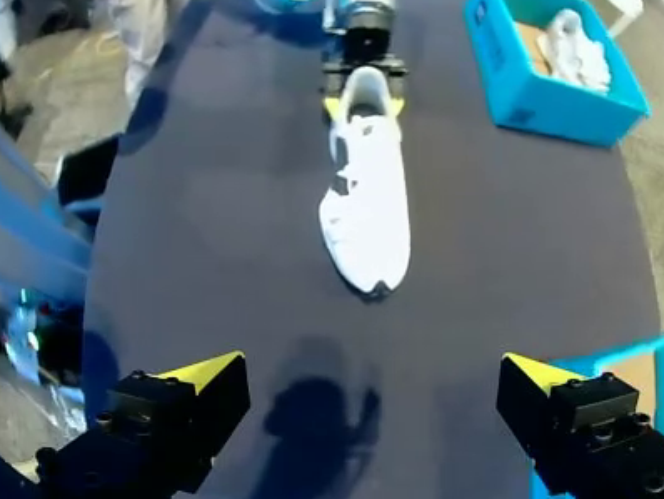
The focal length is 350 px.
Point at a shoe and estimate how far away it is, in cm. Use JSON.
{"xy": [364, 226], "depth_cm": 40.3}
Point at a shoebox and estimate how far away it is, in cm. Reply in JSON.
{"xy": [498, 37], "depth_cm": 53.8}
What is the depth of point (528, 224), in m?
0.520
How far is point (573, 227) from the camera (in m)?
0.533
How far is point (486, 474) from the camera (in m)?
0.382
